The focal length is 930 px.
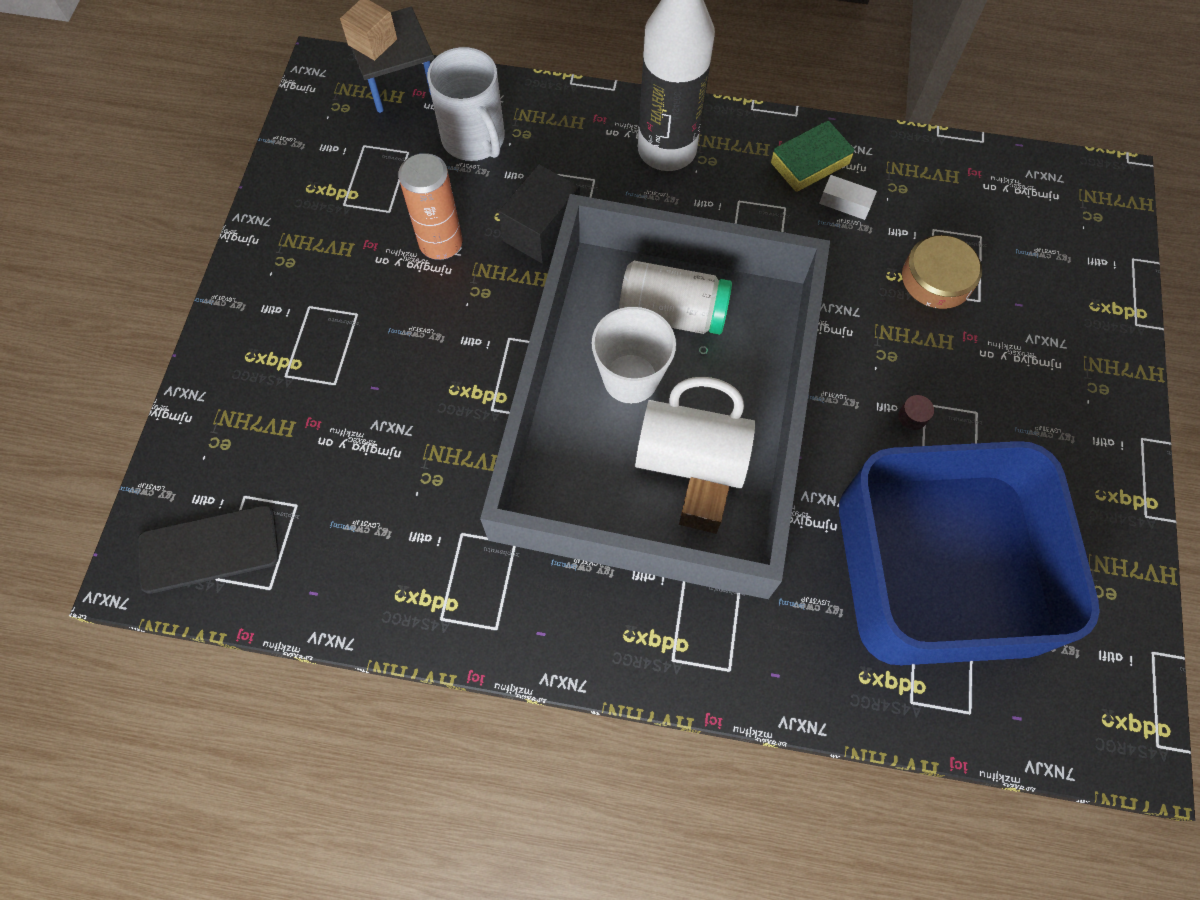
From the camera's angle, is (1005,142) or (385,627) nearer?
(385,627)

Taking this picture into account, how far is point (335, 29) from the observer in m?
2.236

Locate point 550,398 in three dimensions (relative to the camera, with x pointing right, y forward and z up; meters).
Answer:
(-0.056, 1.045, 0.058)

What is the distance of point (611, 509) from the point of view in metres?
0.996

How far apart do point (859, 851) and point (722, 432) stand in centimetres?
96.6

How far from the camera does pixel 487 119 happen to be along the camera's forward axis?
1.087 meters

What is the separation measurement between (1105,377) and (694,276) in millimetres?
488

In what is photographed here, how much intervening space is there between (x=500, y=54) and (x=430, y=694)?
58.61 inches

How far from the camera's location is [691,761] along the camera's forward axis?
1.605 metres

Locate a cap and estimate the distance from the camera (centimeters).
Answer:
(916,412), 101.9 centimeters

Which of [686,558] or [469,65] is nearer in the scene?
[686,558]

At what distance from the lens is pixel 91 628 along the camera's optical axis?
5.529 feet

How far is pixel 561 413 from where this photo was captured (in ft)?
3.406

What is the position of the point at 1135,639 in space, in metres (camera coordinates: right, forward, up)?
(0.548, 0.949, -0.194)

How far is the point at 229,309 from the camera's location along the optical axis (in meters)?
1.090

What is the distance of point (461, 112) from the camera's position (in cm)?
109.5

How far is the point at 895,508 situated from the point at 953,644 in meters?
0.183

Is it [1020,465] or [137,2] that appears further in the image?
[137,2]
